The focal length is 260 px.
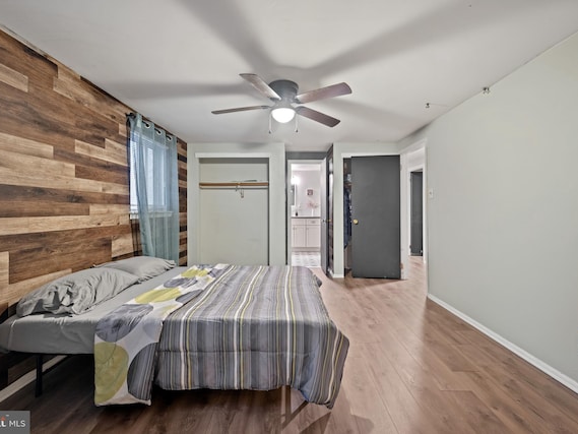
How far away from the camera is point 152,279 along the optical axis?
245cm

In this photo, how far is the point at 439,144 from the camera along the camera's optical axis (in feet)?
10.8

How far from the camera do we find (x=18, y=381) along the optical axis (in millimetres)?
1691

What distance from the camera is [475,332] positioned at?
8.44 feet

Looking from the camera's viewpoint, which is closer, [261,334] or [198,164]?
[261,334]

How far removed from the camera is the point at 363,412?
156cm

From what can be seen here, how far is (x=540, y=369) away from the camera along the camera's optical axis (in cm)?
196

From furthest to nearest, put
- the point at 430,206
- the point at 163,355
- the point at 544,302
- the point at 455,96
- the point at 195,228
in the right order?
the point at 195,228
the point at 430,206
the point at 455,96
the point at 544,302
the point at 163,355

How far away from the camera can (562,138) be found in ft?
6.06

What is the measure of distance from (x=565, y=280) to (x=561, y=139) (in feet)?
3.19

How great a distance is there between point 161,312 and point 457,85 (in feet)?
10.1

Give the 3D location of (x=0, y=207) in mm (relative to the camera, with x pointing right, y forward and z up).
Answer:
(-1769, 1564, 55)

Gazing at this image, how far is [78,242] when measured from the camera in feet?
7.00

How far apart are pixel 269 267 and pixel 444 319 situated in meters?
1.99

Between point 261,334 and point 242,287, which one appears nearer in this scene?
point 261,334

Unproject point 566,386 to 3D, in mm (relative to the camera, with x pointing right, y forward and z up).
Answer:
(1858, 1782, -1139)

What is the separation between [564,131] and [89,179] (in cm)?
368

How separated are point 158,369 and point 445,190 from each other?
3345 millimetres

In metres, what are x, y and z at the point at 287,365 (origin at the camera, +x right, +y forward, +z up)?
(-0.01, 1.51, -0.86)

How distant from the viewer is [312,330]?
59.7 inches

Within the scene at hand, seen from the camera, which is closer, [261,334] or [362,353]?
[261,334]

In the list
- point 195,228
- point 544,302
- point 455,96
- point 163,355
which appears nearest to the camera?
point 163,355

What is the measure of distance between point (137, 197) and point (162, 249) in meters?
0.74
